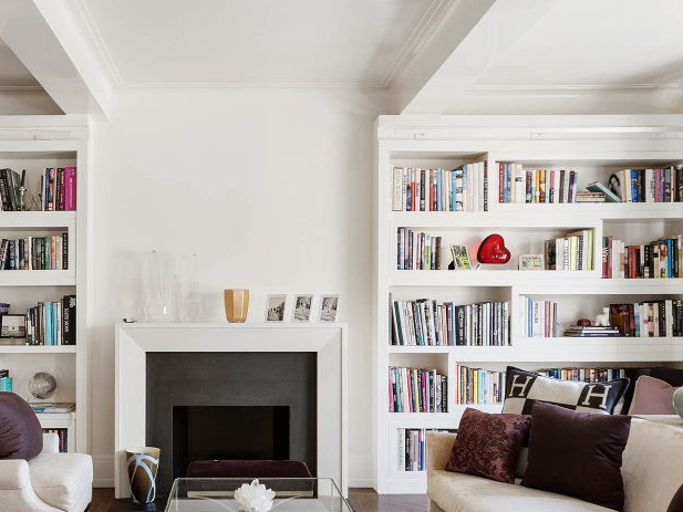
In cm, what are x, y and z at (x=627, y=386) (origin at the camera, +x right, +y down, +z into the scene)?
(161, 77, 443)

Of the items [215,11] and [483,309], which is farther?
[483,309]

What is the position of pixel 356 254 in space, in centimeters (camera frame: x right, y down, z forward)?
(8, 1, 501)

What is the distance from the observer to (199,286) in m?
4.82

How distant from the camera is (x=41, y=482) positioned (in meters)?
3.05

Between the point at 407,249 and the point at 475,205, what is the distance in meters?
0.52

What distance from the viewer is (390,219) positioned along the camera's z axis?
15.9 ft

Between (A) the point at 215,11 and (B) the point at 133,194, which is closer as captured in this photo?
(A) the point at 215,11

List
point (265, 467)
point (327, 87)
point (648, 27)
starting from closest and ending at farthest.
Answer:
point (265, 467) < point (648, 27) < point (327, 87)

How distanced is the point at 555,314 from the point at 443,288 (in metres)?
0.77

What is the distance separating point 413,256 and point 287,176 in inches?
38.8

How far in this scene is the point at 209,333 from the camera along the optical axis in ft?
14.9

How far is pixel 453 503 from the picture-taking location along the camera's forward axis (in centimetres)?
323

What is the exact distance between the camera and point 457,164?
17.2 ft

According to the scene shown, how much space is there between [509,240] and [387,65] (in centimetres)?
147

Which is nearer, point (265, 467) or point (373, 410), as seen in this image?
point (265, 467)

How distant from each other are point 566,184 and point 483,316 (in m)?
1.03

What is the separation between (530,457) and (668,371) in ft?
7.31

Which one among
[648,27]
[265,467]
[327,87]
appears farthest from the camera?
[327,87]

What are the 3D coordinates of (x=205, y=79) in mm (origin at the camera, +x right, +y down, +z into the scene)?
(-897, -1127, 4771)

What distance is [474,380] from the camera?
489 cm

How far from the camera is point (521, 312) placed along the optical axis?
16.3 ft

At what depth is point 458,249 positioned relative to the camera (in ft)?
16.3
